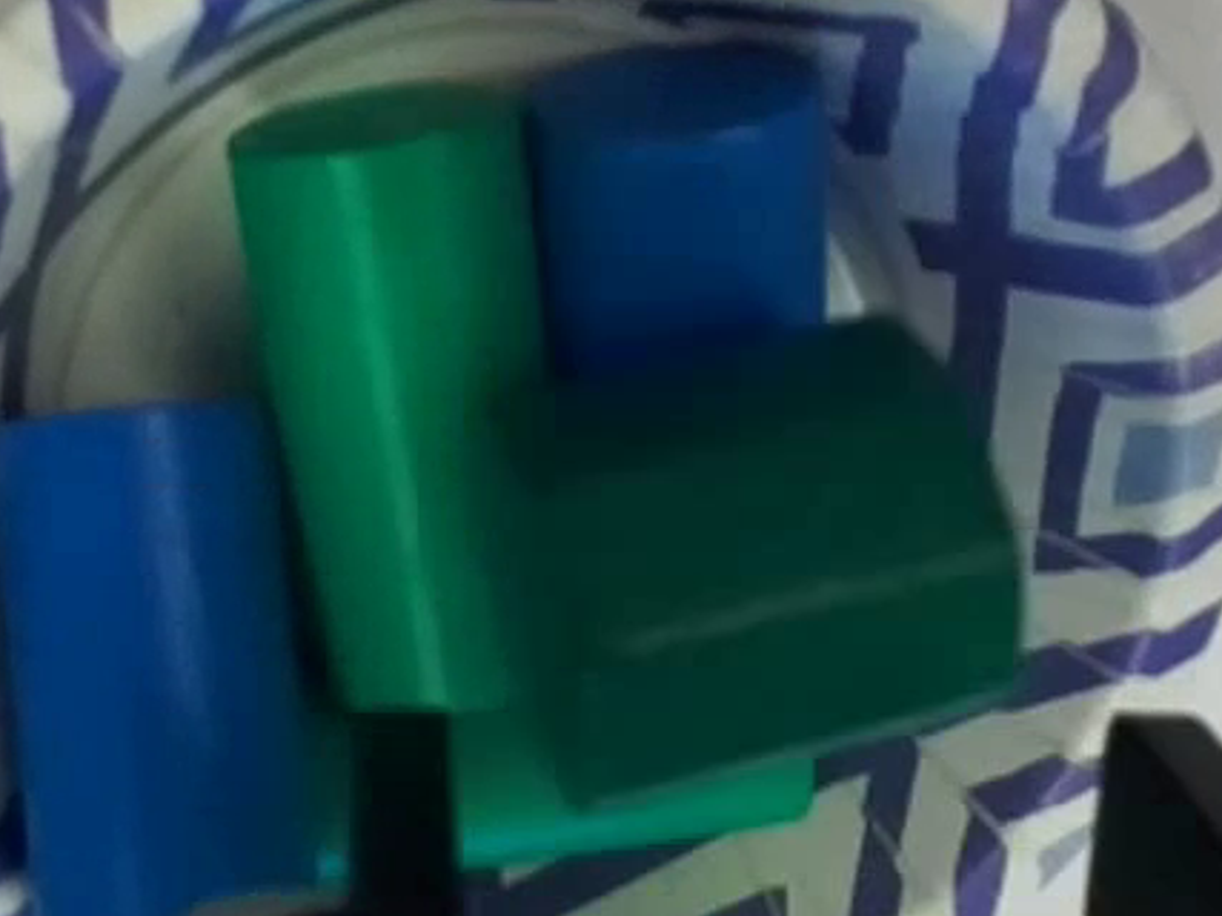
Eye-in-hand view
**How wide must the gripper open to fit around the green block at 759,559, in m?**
I'd put it at 0.044 m.

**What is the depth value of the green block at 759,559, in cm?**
Depth: 18.6 cm.

